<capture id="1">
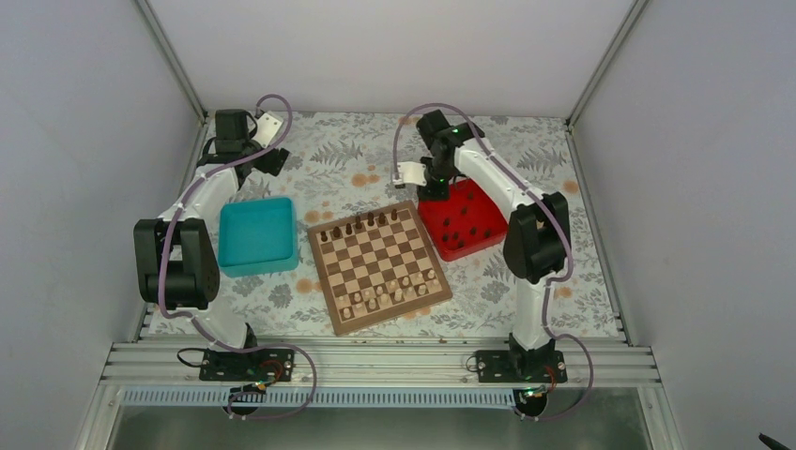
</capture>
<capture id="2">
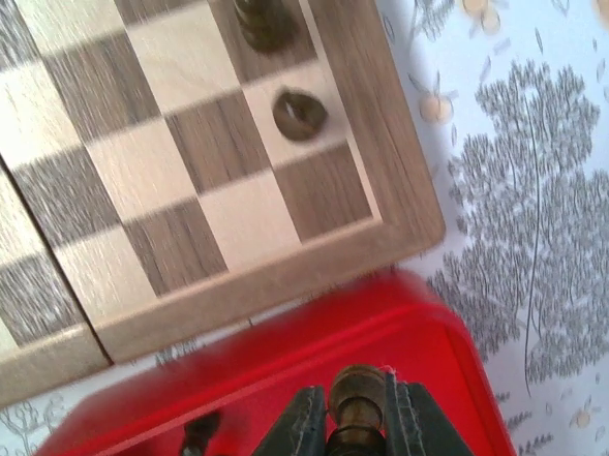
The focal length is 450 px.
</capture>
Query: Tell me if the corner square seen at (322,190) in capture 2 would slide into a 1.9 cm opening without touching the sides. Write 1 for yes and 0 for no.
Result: 0
